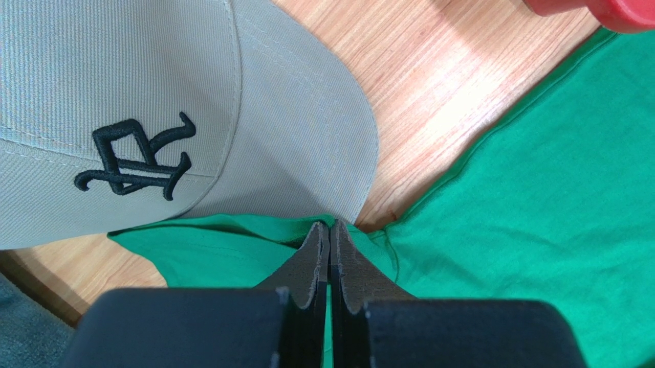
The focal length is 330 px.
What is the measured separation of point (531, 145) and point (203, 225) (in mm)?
197

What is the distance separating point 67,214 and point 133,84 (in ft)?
0.21

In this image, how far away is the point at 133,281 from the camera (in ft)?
0.77

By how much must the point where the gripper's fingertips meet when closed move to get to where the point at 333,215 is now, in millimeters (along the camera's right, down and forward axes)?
(1, -4, 29)

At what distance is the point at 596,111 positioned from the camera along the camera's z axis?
0.619 feet

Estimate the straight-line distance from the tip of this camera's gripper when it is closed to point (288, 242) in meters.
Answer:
0.05

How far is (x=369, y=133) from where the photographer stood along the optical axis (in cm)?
18.1

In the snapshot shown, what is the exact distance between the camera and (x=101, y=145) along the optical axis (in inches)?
4.96

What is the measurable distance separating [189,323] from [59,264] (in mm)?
275

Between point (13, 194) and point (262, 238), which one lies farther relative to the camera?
point (262, 238)

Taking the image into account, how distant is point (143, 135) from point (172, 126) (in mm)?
13

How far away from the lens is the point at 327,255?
10.2 cm

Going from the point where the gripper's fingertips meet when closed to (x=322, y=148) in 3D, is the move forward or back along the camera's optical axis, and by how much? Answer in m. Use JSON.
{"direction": "forward", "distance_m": 0.026}

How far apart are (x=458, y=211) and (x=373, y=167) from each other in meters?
0.07

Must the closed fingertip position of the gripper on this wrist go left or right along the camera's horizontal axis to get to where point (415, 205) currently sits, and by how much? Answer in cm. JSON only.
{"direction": "right", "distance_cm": 5.3}

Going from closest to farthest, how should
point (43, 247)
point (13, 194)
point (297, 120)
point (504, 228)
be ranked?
point (13, 194), point (297, 120), point (504, 228), point (43, 247)

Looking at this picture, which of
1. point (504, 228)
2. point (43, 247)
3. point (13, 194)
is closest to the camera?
point (13, 194)

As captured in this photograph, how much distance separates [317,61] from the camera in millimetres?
182

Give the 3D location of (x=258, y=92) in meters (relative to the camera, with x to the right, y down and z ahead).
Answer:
(-0.038, -0.049, 0.173)

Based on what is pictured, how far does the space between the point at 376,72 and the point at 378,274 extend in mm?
136

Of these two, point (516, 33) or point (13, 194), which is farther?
point (516, 33)

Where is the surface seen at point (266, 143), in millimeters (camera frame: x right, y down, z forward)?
(-34, -23, 174)

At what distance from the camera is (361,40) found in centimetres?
18.6

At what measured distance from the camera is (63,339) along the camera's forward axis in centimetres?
21.9

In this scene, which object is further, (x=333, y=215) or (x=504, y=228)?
(x=504, y=228)

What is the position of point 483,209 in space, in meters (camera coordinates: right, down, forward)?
(0.095, 0.014, 0.207)

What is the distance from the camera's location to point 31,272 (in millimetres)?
237
